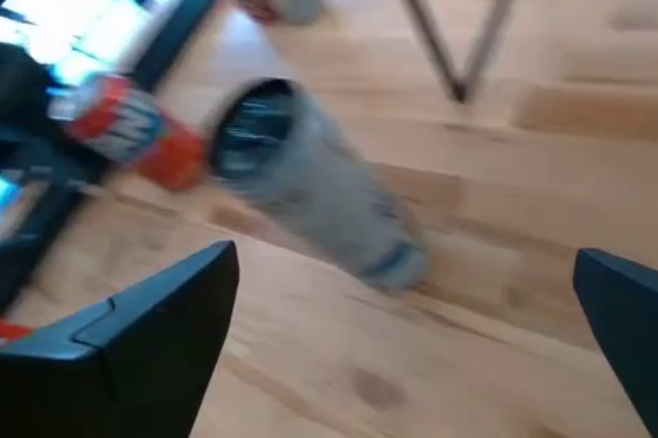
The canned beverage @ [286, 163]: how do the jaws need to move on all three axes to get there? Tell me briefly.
46mm left, 0mm up and 78mm forward, gripper frame.
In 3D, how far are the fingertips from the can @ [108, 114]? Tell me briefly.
358mm from the fingertips.
